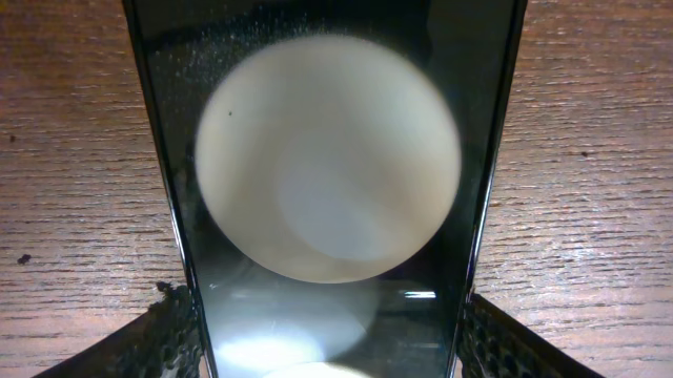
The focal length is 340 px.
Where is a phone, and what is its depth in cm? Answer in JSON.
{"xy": [370, 327], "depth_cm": 9.3}
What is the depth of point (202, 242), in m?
0.083
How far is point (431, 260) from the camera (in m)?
0.085
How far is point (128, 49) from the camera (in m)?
0.072
